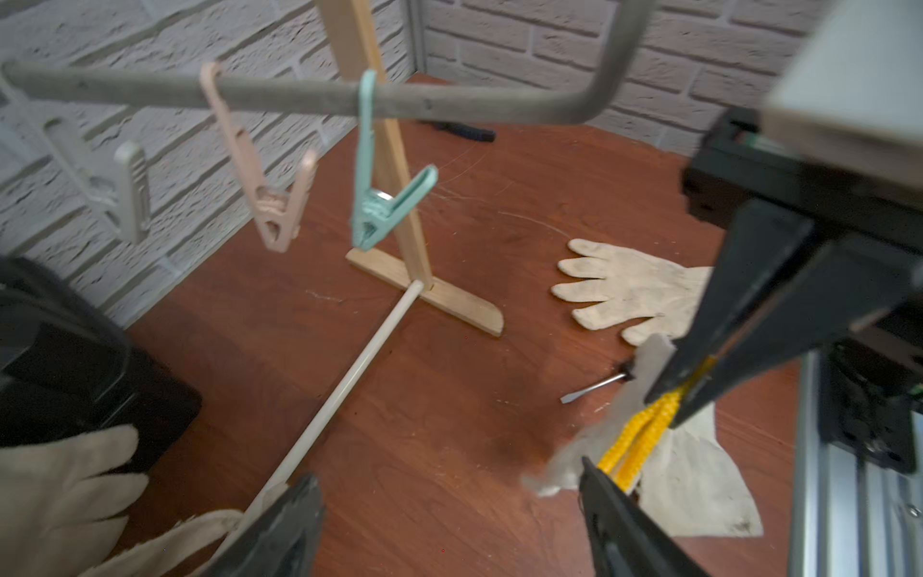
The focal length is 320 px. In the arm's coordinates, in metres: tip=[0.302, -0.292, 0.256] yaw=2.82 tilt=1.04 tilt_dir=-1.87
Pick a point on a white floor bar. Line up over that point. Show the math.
White floor bar: at (350, 379)
Where the gripper would land: (464, 507)
Gap right in the image ≈ -0.120 m
Gap up in the image ≈ 0.110 m
Image right, in the arm's axes = (cos(yaw), sin(yaw)) = (cos(2.82), sin(2.82)) = (-0.949, 0.316)
Image up, in the arm's axes = (-sin(yaw), cos(yaw)) = (-0.316, -0.949)
Move = gap right · image right + gap up · image up = -0.120 · (-0.949, 0.316) + 0.110 · (-0.316, -0.949) = (0.079, -0.142) m
Target = tip + move = (0.302, -0.292) + (0.079, -0.142) = (0.381, -0.434) m
Length of the move = √(0.079² + (-0.142)²) = 0.162 m
Lined up already (within 0.02 m)? 0.162 ≥ 0.02, so no
